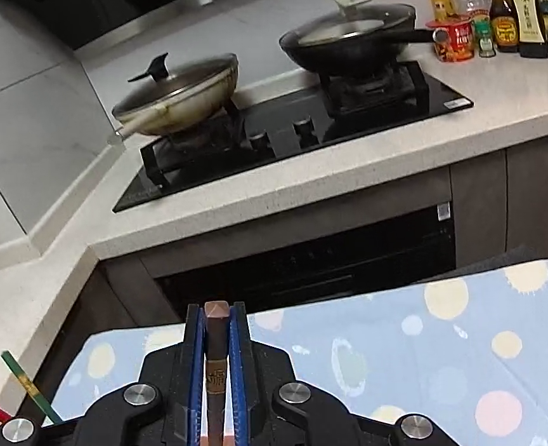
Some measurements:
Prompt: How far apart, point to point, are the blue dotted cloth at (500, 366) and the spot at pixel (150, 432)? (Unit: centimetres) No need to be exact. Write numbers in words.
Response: thirty-seven centimetres

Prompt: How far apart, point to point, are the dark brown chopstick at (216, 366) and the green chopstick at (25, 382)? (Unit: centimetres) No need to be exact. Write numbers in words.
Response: twenty centimetres

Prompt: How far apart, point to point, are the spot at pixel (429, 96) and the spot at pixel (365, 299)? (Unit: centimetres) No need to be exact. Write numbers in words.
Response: forty-nine centimetres

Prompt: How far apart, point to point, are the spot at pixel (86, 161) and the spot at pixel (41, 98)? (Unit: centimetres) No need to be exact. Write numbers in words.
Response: twenty-two centimetres

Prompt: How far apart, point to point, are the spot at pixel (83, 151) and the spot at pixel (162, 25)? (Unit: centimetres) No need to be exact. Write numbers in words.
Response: forty-three centimetres

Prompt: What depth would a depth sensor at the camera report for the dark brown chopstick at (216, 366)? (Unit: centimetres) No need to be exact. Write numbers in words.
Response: eleven centimetres

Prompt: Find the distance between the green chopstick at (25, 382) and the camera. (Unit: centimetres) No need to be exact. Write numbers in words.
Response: twenty-two centimetres

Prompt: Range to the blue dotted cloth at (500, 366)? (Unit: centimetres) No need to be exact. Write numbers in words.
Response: thirty-two centimetres

